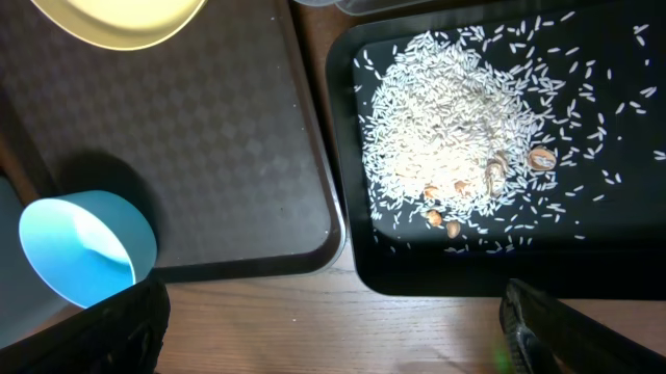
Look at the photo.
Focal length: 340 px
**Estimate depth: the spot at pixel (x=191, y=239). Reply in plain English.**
Looks like 32.2 centimetres.

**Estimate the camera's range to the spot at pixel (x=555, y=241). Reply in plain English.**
The spot at pixel (x=555, y=241) sits about 24.7 centimetres away.

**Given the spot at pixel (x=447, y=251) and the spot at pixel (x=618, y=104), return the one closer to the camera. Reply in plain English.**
It's the spot at pixel (x=618, y=104).

